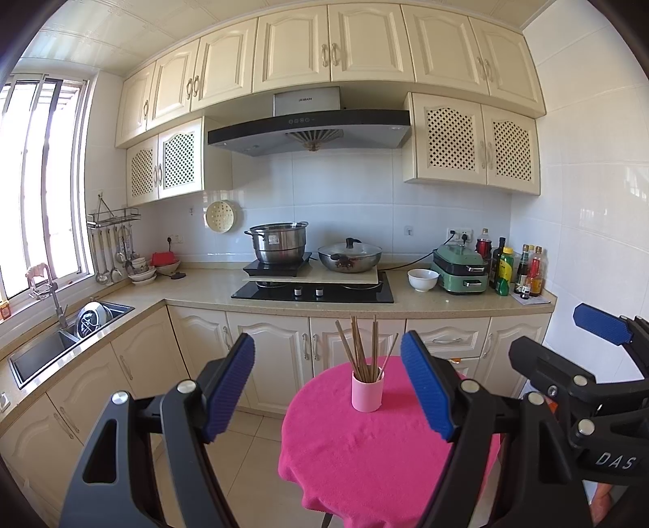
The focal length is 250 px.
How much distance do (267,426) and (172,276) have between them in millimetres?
1118

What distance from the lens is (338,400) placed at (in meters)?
0.621

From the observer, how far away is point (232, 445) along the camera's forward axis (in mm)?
1067

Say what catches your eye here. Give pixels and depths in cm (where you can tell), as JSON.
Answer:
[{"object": "kitchen counter", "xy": [446, 303], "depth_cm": 99.8}, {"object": "pink cloth", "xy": [365, 454], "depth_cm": 44.0}, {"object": "sink", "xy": [61, 341]}, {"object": "steel pot", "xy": [278, 241], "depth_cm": 114.5}, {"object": "green appliance", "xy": [460, 269], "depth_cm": 100.4}, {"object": "hob", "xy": [312, 291], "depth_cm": 117.2}]

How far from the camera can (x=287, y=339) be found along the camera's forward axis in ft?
3.530

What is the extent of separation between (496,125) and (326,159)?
0.981 metres

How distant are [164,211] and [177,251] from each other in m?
0.336

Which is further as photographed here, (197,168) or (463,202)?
(463,202)

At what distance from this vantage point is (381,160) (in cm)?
131.1

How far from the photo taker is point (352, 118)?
83.1 centimetres

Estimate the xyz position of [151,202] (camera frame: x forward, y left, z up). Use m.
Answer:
(1.269, 1.126, 0.449)

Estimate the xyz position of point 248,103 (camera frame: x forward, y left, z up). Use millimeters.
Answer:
(1002, 392, 846)

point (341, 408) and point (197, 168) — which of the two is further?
point (197, 168)

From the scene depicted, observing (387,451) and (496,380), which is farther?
(496,380)

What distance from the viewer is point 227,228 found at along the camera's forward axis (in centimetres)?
153.7

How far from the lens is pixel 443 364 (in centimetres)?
8.9

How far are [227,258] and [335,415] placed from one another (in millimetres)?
1361

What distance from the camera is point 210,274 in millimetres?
1506
